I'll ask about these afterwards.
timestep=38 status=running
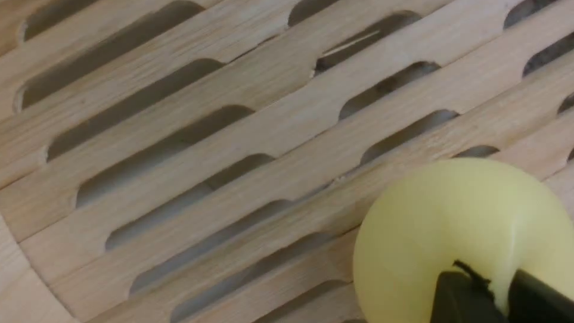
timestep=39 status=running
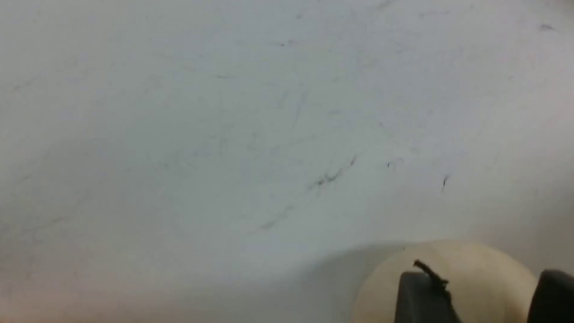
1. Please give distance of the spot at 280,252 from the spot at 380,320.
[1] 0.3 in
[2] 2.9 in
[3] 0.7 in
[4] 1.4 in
[4]
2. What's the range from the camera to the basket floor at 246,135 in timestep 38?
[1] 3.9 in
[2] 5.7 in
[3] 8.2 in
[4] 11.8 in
[2]
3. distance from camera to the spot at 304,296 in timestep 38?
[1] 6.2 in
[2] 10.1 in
[1]
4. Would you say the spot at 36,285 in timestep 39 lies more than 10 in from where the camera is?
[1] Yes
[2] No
[2]
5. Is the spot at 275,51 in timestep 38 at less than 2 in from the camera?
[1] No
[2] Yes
[1]
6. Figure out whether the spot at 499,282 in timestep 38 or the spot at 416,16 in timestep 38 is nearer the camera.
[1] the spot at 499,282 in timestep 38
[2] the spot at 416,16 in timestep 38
[1]
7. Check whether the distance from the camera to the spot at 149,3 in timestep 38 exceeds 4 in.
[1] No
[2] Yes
[2]
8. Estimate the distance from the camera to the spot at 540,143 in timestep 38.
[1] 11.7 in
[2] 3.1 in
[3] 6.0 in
[3]
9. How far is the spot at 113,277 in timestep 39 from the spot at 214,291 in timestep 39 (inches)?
1.2 in.
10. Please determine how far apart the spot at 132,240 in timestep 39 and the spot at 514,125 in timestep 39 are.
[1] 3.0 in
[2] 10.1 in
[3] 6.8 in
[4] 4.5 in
[4]
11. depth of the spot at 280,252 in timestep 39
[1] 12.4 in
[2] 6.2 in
[2]
